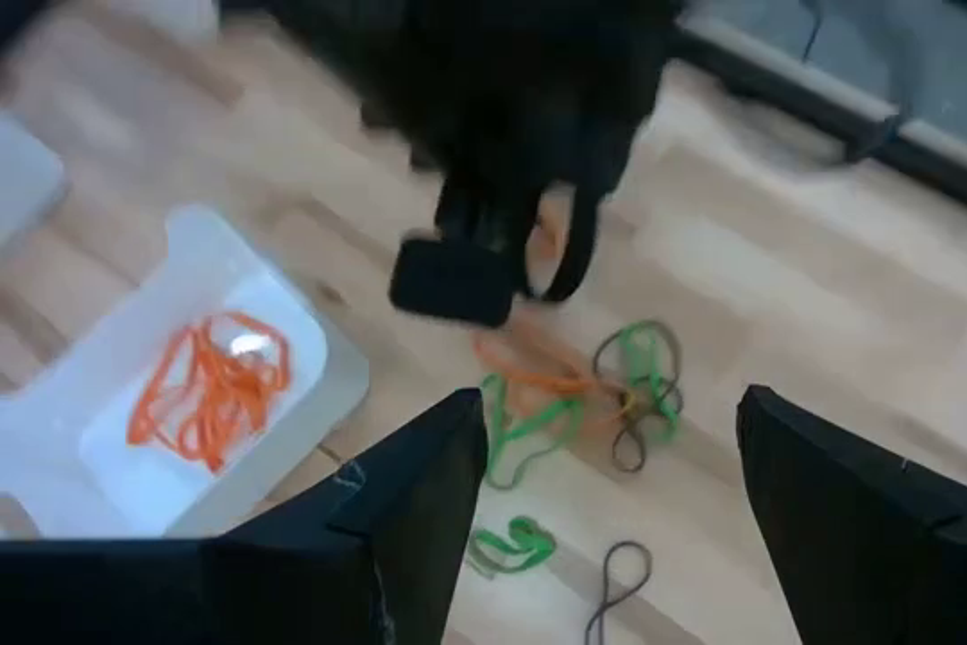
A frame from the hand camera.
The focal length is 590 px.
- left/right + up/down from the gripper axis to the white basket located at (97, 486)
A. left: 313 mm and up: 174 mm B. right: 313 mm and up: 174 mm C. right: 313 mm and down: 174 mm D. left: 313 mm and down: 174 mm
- D.
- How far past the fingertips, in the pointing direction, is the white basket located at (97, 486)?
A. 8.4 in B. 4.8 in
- A.
